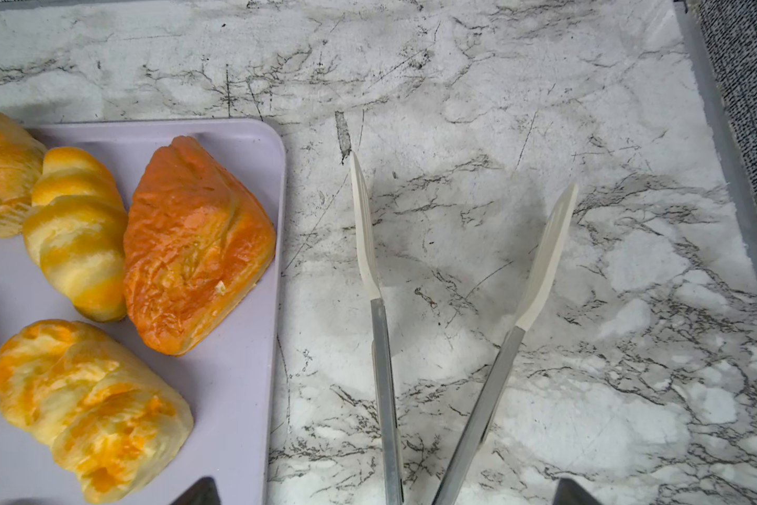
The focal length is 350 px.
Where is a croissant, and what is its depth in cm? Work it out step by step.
Pixel: (74, 226)
Edges: (74, 305), (75, 148)
Apparent span = sqrt((75 - 74)**2 + (305 - 148)**2) = 157 px
True span ~ 11.2 cm
Depth = focal length * true span / apparent span = 350 * 11.2 / 157 = 25.0 cm
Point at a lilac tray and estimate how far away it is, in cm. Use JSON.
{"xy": [0, 481], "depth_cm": 22.8}
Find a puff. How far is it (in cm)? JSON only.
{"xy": [199, 234], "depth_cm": 22.1}
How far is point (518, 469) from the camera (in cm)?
22.1
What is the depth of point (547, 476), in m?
0.220
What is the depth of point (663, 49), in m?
0.291
